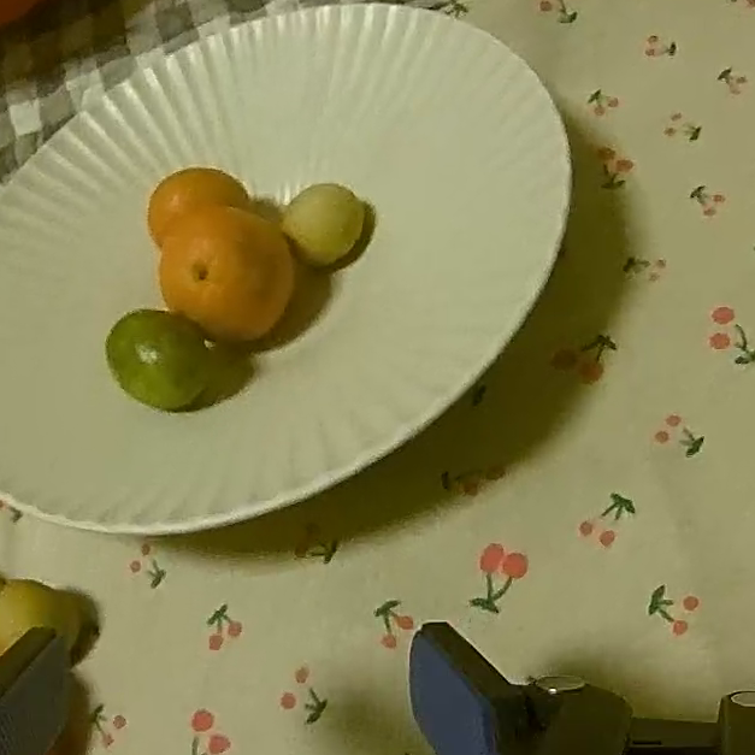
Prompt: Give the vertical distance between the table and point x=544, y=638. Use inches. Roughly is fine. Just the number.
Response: 0

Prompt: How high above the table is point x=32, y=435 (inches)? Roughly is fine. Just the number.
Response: 1

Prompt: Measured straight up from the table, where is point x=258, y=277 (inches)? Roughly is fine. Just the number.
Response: 1

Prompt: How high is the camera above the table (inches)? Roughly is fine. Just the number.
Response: 8

